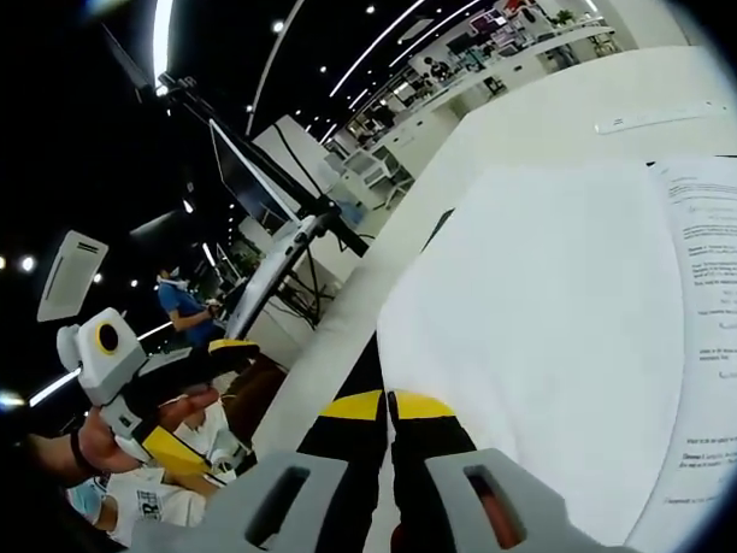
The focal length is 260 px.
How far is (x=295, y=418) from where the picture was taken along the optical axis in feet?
0.968

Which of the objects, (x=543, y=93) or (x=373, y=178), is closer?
(x=543, y=93)

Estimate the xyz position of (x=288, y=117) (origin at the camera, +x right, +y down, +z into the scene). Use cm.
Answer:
(-158.7, -308.5, 408.6)

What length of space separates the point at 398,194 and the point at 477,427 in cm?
335.1

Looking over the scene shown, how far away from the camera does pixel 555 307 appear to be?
0.139 meters

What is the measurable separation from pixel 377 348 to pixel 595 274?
22.2 cm

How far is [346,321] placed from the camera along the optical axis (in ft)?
1.223

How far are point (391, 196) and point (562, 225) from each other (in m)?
3.279

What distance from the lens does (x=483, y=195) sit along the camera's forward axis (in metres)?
0.310

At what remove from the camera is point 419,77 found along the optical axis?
163.59 inches

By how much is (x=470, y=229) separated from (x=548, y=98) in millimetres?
463

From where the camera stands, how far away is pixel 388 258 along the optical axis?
0.411m

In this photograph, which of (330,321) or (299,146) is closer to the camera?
(330,321)

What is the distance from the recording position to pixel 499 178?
309 mm

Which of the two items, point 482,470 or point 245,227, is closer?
point 482,470

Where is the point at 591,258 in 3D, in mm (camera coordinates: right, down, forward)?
(161, -15, 132)

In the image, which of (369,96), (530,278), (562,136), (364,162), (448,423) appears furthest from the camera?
(369,96)

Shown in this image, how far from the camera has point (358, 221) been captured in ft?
12.628

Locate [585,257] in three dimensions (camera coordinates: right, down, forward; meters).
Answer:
(0.159, -0.016, 0.137)

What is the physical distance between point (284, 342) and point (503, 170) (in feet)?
5.194

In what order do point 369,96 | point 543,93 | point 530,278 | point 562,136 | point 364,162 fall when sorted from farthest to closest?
1. point 369,96
2. point 364,162
3. point 543,93
4. point 562,136
5. point 530,278

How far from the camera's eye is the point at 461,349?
18.3 cm

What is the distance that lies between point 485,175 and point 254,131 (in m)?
5.048
